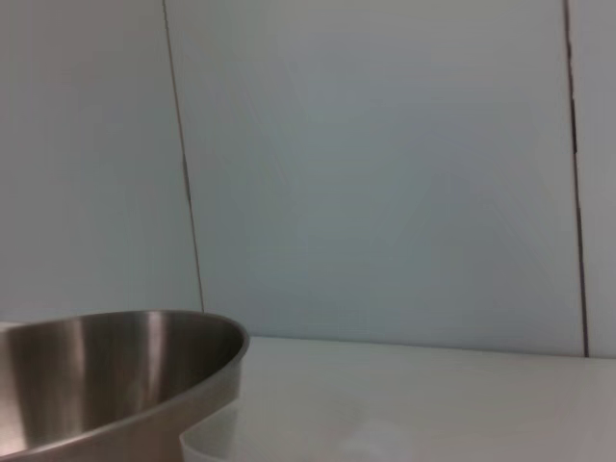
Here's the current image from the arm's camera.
Q: How far is the spot at pixel column 129, row 386 from me, looking through this camera (cm)? Round it.
A: 36
Q: What is the depth value of the spot at pixel column 487, row 439 (cm)? Round it.
A: 37
Q: How far away does the spot at pixel column 206, row 92 sit from the point where this was shot (cm)? Round it.
A: 63
Q: Given the spot at pixel column 588, row 166 and the spot at pixel column 130, row 172, return the one farther from the camera.
A: spot at pixel column 130, row 172
